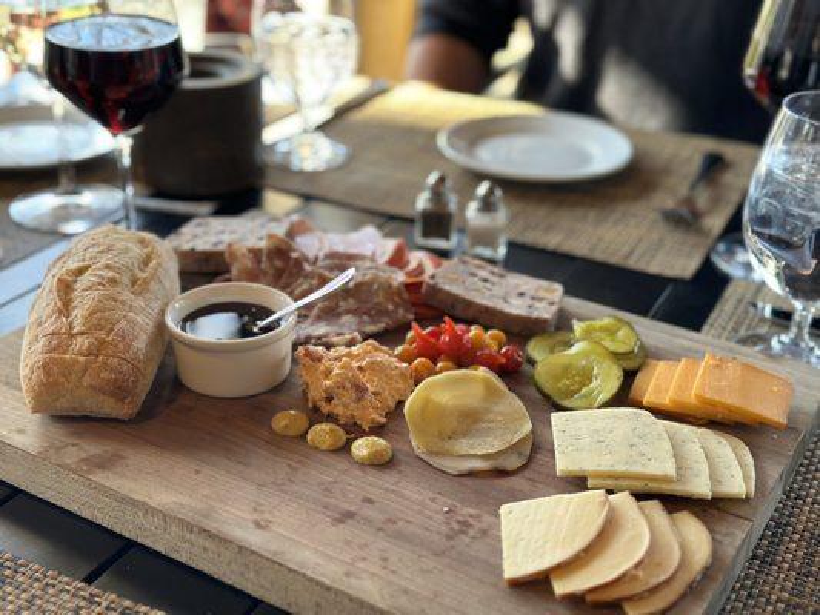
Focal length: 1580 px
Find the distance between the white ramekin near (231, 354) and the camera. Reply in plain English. Measured from the camera, the white ramekin near (231, 354) is 95.1 centimetres away.
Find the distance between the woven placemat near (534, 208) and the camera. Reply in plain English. Measured from the camera, the woven placemat near (534, 208) is 125.8 centimetres away.
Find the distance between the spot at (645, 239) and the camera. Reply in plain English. Measured from the camera, the spot at (645, 239) is 121.1 centimetres away.
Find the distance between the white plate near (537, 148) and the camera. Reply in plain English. Measured from the camera, the white plate near (537, 148) is 135.7 centimetres away.
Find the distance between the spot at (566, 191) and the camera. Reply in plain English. Measured from the camera, the spot at (566, 191) is 129.4 centimetres away.
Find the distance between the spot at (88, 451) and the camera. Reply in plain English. Measured from the camera, the spot at (88, 451) is 90.3 centimetres away.
